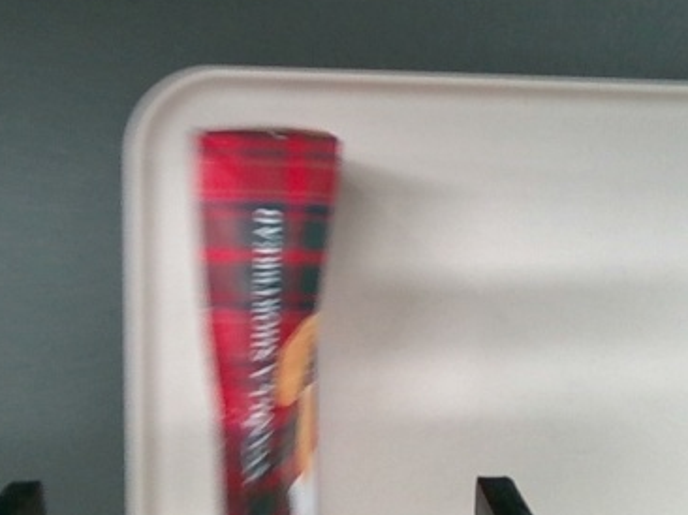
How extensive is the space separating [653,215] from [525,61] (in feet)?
0.305

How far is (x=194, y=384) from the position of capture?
0.311 meters

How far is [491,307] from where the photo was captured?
332mm

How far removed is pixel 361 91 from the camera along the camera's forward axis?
1.045ft

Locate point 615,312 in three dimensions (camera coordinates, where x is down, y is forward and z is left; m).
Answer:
(0.026, 0.342, -0.125)

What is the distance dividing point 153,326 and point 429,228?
0.419ft

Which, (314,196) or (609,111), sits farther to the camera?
(609,111)

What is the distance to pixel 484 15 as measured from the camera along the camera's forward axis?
1.073 ft

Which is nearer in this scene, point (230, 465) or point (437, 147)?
point (230, 465)

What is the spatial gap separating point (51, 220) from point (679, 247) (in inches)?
11.13

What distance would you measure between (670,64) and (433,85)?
4.48 inches

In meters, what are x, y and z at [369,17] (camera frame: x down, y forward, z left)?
(-0.105, 0.318, -0.011)

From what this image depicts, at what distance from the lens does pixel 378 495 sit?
326 millimetres

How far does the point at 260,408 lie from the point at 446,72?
0.169m

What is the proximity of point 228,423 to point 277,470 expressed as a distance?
0.025 m

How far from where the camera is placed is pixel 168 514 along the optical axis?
12.22 inches

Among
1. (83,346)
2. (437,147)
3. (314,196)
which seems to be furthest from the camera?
(437,147)

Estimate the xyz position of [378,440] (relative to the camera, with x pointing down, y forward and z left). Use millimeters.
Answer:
(81, 325, -15)

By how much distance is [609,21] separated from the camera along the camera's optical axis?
1.105 ft

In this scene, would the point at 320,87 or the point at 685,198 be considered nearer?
the point at 320,87

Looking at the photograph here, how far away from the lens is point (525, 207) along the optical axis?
1.093 ft

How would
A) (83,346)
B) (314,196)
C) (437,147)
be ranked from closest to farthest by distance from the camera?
(314,196), (83,346), (437,147)

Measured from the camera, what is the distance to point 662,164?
343 mm
